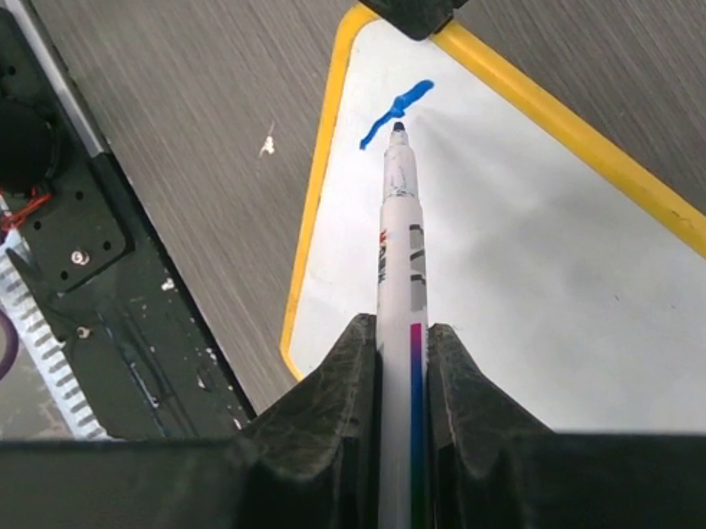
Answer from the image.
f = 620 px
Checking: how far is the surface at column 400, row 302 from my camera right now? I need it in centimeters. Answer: 12.1 centimetres
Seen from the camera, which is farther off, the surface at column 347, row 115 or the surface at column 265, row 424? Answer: the surface at column 347, row 115
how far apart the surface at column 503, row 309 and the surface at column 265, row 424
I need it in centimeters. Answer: 12.7 centimetres
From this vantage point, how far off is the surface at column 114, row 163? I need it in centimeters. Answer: 44.7 centimetres
